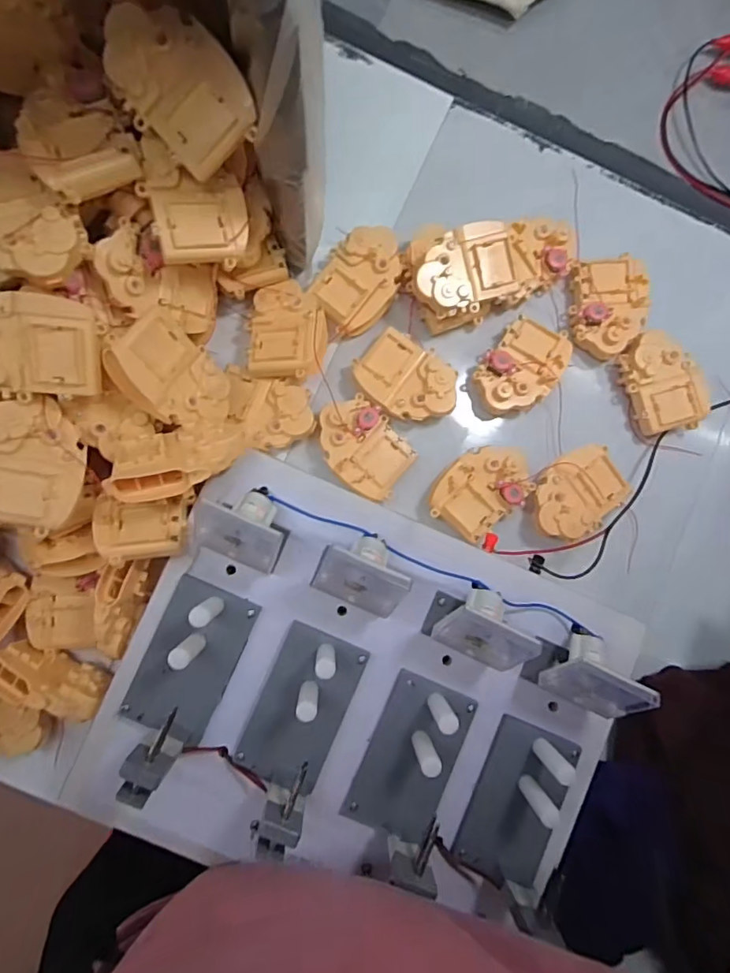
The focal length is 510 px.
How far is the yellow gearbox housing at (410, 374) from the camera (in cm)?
49.5
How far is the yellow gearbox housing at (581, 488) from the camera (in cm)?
50.0
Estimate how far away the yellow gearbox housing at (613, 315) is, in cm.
51.1
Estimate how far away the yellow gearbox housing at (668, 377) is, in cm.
50.8
